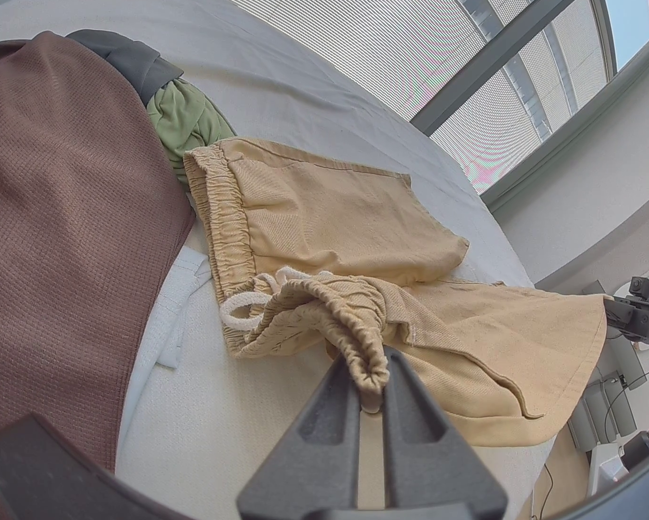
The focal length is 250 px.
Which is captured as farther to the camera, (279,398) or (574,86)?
(574,86)

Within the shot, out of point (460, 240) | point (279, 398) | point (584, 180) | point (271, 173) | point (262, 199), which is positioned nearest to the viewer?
point (279, 398)

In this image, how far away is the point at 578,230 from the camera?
1.22 m

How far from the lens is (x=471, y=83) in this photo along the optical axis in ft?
3.23

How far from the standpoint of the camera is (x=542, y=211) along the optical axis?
4.722 feet

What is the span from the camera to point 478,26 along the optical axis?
30.48 inches

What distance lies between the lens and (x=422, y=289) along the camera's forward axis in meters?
0.33

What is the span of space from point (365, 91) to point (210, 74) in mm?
878

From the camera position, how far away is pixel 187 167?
19.4 cm

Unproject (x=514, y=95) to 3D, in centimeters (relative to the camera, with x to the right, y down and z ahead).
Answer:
(117.8, -102.0, 102.5)

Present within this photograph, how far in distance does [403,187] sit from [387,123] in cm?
48.8

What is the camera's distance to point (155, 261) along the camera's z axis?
15.1cm

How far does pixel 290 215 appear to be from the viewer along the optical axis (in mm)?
215

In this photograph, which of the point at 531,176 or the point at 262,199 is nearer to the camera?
the point at 262,199

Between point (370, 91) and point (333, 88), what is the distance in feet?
2.13

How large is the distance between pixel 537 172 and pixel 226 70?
2.21 meters

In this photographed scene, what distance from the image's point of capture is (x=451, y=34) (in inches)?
32.53

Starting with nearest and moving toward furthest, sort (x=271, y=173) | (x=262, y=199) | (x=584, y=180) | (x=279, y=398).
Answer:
1. (x=279, y=398)
2. (x=262, y=199)
3. (x=271, y=173)
4. (x=584, y=180)

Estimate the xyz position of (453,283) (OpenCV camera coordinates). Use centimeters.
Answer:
(21.2, 4.4, 37.4)

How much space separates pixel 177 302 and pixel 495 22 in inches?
69.12

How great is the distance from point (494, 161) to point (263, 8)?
181.3 centimetres

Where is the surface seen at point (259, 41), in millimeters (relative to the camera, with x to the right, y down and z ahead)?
(-205, -578, 507)
